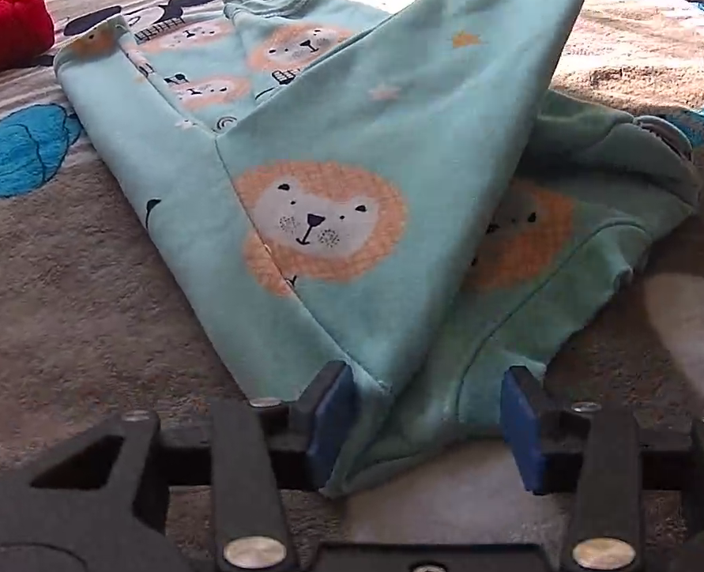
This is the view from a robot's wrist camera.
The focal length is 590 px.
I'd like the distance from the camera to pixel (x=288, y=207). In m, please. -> 0.209
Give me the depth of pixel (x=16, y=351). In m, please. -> 0.187
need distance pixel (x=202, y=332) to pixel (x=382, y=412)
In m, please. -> 0.071
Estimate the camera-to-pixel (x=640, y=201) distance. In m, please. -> 0.206
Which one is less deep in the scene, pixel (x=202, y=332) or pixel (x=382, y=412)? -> pixel (x=382, y=412)
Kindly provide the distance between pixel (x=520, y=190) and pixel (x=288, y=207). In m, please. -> 0.088
